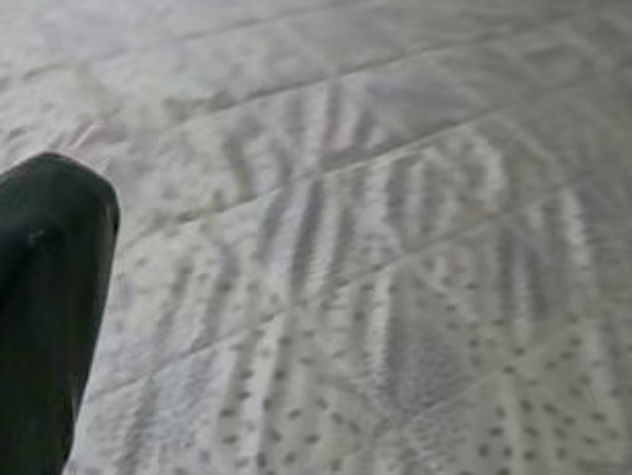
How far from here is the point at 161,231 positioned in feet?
1.848

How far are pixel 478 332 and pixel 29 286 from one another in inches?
19.70

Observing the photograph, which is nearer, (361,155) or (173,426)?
(173,426)

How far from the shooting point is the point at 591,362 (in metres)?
0.552

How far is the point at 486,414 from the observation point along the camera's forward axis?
1.667 feet

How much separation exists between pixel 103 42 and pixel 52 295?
665 mm

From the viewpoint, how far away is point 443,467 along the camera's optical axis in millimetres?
478

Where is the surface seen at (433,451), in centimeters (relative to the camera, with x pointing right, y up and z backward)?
(6.6, -11.9, -48.3)

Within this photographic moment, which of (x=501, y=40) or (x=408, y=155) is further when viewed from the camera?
(x=501, y=40)

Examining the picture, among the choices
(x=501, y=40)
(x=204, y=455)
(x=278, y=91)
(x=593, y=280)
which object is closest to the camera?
(x=204, y=455)

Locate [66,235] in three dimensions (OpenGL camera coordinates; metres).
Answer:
(-0.023, 0.000, -0.080)

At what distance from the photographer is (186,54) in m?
0.709

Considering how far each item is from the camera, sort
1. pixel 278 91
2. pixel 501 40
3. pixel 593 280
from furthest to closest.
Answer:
pixel 501 40 > pixel 278 91 > pixel 593 280

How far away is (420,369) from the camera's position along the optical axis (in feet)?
1.714

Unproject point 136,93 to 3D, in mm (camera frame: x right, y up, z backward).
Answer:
(-141, 114, -662)

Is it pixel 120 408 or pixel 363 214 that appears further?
pixel 363 214

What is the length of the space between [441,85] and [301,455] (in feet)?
1.300

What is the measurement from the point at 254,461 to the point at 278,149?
0.261m

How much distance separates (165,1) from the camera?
2.506 ft

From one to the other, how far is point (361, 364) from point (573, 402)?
13.3 cm

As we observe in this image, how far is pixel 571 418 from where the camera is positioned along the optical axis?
1.696ft

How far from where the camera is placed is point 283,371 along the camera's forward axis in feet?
1.649

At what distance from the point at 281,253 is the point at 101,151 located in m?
0.155
